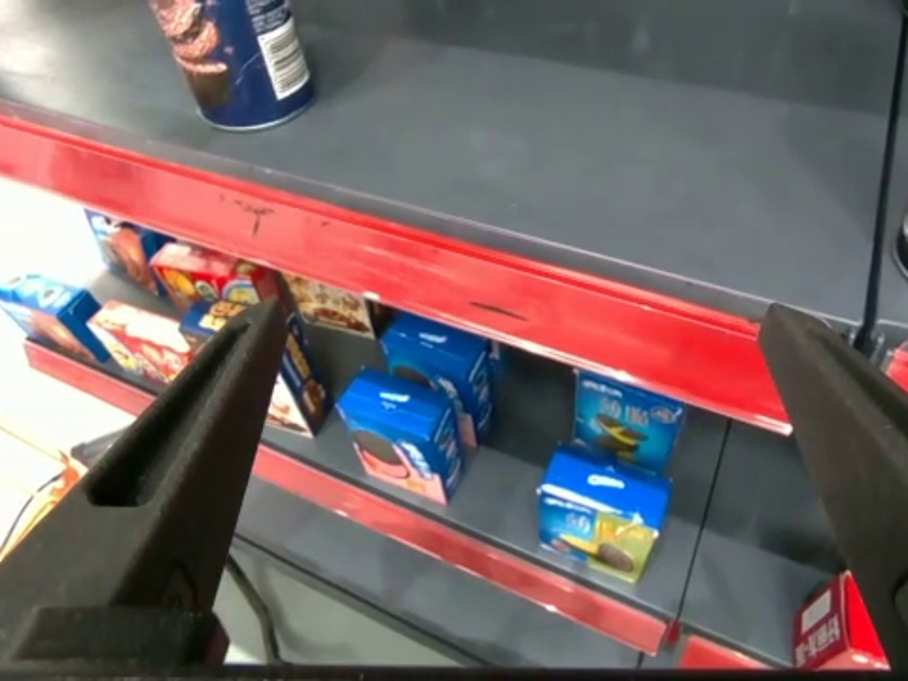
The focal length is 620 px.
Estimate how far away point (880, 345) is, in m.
0.229
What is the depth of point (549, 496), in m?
0.493
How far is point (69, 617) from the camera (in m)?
0.061
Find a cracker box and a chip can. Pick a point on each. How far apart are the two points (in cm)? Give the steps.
Cracker box: pixel (400, 417), depth ≈ 53.6 cm
Chip can: pixel (231, 36), depth ≈ 29.2 cm
Gap across the image ≈ 21.6 cm
Depth gap = 53.6 - 29.2 = 24.4 cm
Distance = √(gap across the image² + depth gap²) = √(21.6² + 24.4²) = 32.6 cm
